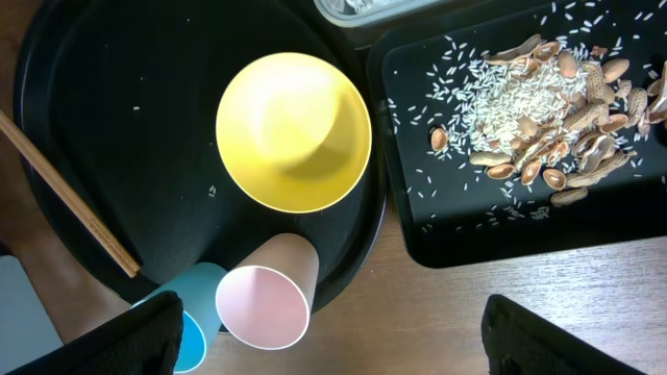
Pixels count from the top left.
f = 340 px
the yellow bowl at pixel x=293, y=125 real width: 12.7 centimeters
